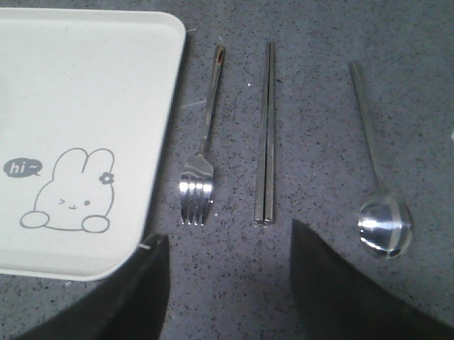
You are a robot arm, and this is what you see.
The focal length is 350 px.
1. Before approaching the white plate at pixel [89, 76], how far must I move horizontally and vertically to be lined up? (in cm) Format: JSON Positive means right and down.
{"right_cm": -13.2, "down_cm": -3.1}
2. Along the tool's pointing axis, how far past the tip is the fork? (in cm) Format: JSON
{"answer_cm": 14.9}
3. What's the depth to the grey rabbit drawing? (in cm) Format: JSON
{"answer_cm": 26.6}
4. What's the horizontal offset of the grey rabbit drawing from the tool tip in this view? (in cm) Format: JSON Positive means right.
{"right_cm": -11.8}
